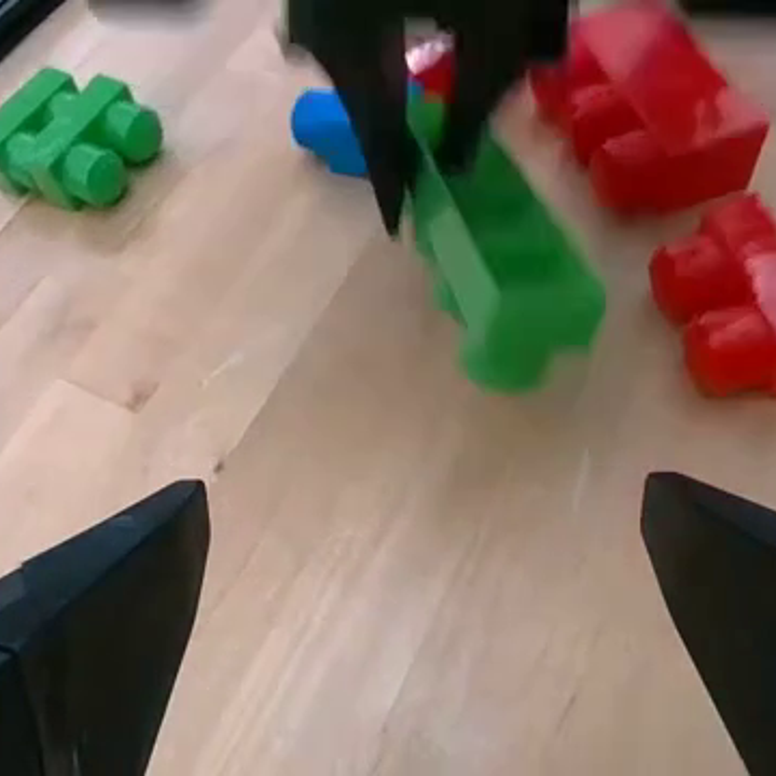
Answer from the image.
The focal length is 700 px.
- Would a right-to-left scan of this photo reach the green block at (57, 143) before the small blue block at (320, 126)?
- No
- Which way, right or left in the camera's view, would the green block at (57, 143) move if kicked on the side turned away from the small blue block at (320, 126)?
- Right
